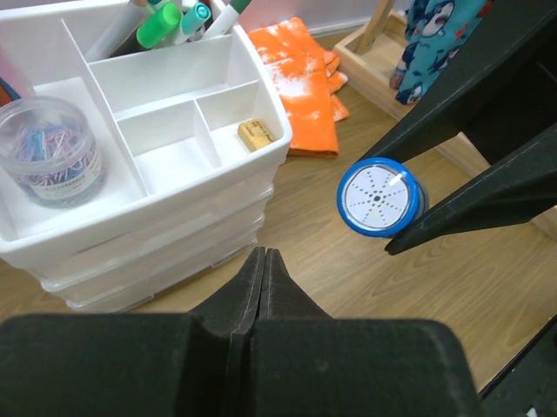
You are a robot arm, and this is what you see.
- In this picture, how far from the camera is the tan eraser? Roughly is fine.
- About 31 cm.
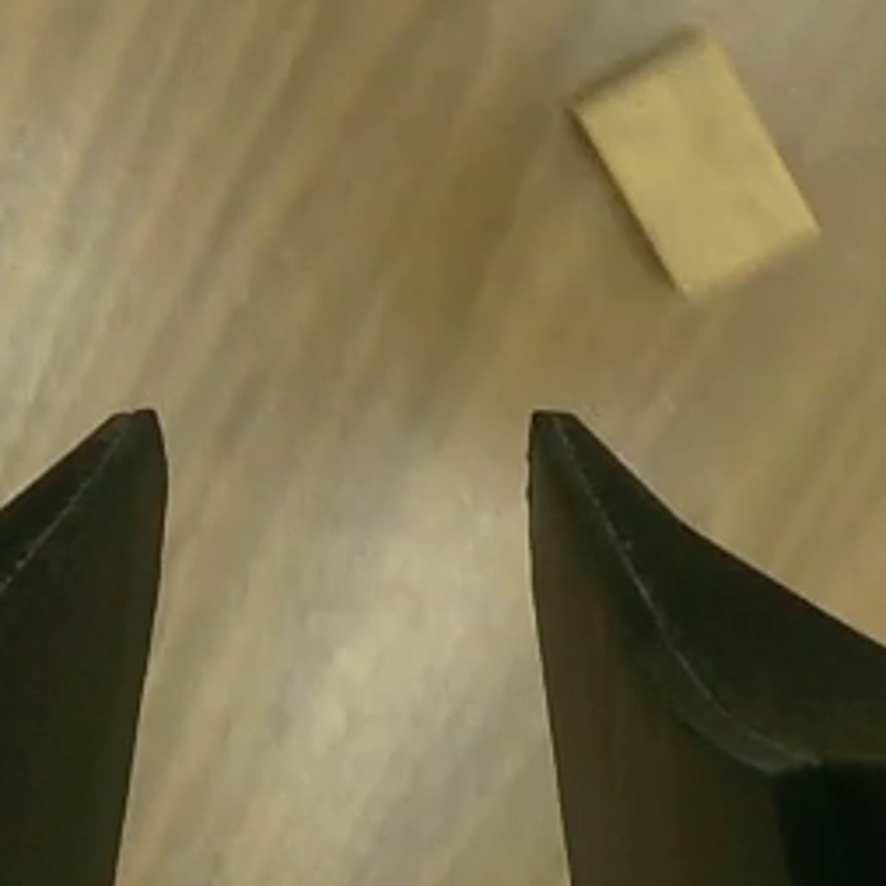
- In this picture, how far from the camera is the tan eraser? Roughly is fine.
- About 20 cm.
